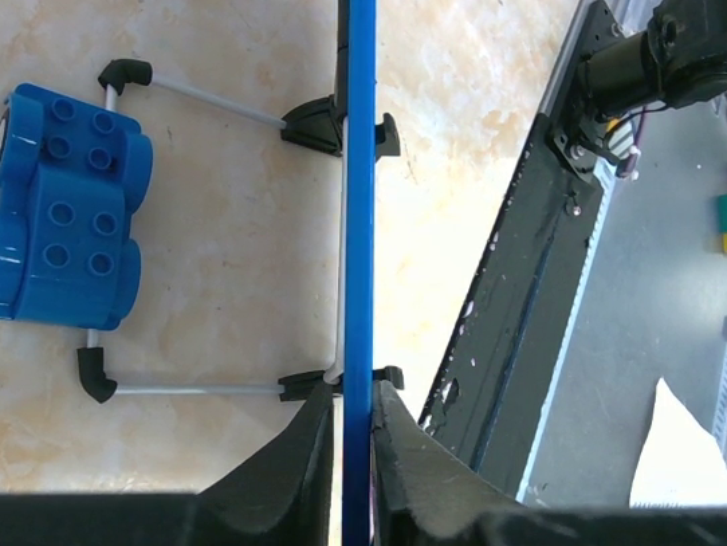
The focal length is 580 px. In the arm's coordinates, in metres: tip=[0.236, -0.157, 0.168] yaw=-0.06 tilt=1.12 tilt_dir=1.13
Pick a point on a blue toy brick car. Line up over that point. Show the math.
Blue toy brick car: at (61, 259)
Where the gripper would land: (151, 391)
Error right in the image ≈ -0.049 m
Error up in the image ≈ 0.050 m
Image right, in the arm's axes = (cos(yaw), sin(yaw)) = (cos(-0.06), sin(-0.06)) = (0.998, -0.060)
Image up, in the arm's axes = (-sin(yaw), cos(yaw)) = (0.060, 0.998)
Move = error right × image right + error up × image up = -0.049 × (0.998, -0.060) + 0.050 × (0.060, 0.998) = (-0.046, 0.053) m
Target = tip + move = (0.236, -0.157) + (-0.046, 0.053) = (0.190, -0.104) m
Length of the move = √((-0.046)² + 0.053²) = 0.070 m
Lined up before the move (within 0.02 m)? 0.070 ≥ 0.02, so no
